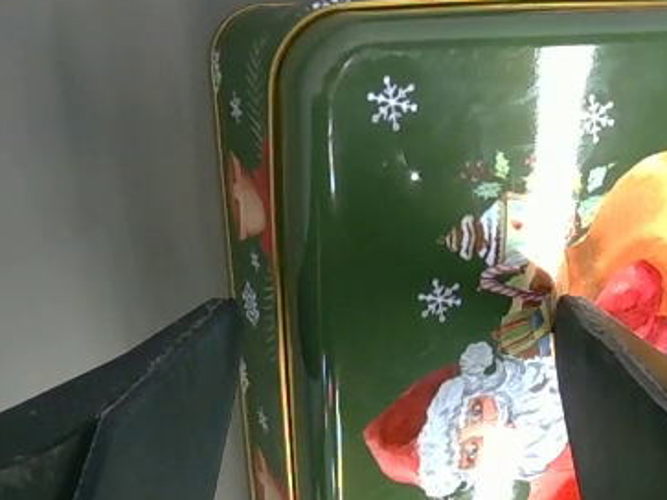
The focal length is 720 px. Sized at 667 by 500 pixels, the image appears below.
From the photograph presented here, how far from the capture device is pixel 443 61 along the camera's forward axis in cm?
12.2

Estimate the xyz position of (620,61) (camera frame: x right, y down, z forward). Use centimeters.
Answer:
(5.6, -3.7, 13.5)

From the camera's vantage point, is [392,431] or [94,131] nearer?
[392,431]

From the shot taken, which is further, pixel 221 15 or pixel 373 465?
pixel 221 15

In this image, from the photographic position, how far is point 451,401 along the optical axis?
147 millimetres

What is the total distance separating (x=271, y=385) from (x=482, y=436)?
0.153 feet

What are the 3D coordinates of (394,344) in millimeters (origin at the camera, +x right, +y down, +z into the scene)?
(12, 18, 137)

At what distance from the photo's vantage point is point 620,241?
0.490ft

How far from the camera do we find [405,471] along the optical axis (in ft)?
0.49

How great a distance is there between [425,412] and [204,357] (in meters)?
0.05

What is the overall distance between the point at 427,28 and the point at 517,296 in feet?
0.19

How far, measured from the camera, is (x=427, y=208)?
5.14 inches

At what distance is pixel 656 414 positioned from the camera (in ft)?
0.29

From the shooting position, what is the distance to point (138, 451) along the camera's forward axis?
0.320 feet

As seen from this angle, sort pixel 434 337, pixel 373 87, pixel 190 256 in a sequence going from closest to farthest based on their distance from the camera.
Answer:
1. pixel 373 87
2. pixel 434 337
3. pixel 190 256

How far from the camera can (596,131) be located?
0.14 meters

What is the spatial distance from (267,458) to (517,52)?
0.358ft

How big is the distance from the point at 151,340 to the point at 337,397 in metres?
0.04

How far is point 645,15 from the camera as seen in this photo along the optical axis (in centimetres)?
13.7

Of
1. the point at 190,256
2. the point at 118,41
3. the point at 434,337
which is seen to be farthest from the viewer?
the point at 190,256

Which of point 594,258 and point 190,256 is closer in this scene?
point 594,258

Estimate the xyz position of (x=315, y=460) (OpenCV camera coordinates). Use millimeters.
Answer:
(-3, 41, 142)
